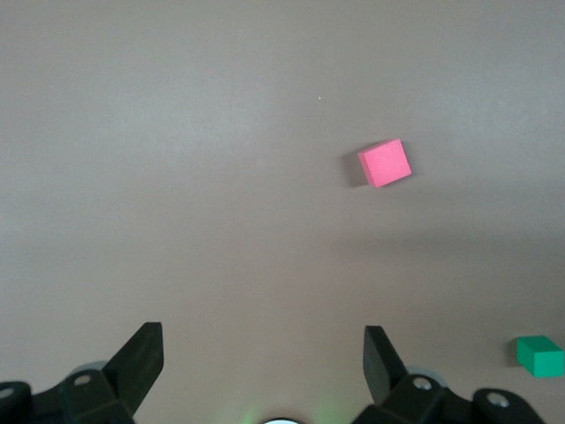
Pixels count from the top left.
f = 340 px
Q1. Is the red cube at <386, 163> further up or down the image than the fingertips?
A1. up

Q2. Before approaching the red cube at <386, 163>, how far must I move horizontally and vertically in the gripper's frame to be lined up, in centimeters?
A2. right 16.8 / up 11.0

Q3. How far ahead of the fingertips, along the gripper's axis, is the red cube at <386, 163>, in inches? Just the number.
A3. 15.0

